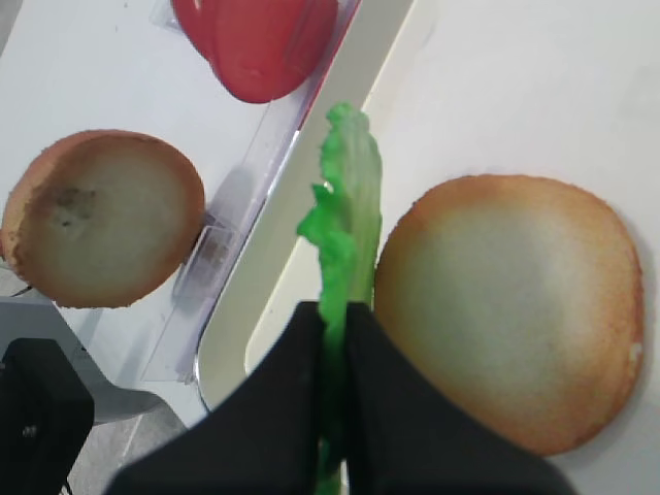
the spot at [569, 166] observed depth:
7 inches
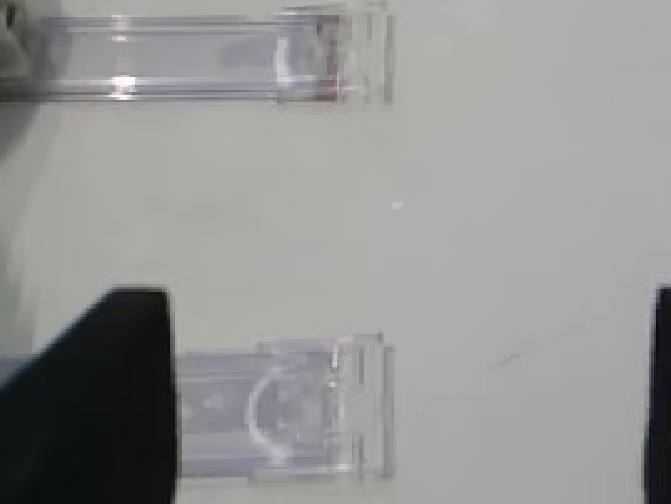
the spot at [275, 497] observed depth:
13 inches
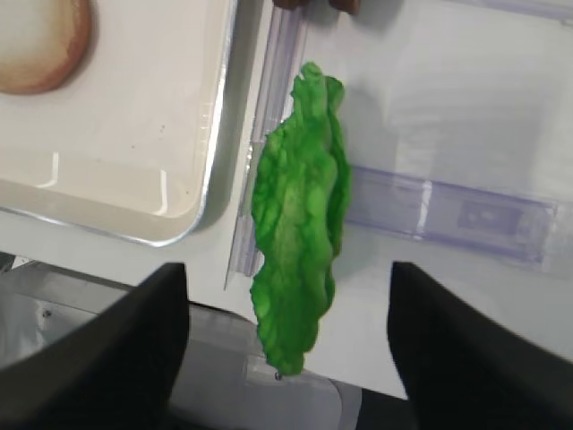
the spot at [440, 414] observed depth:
3 inches
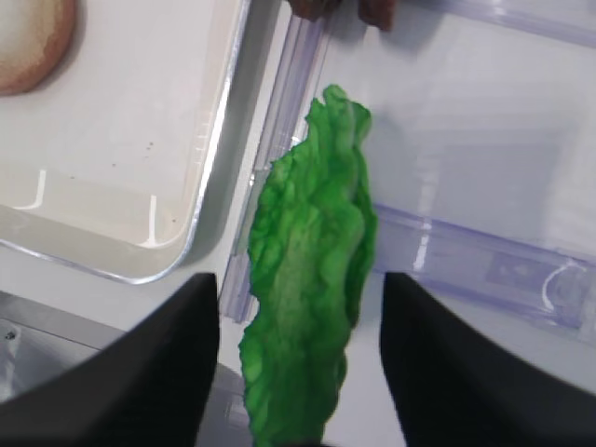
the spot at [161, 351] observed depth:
3 inches
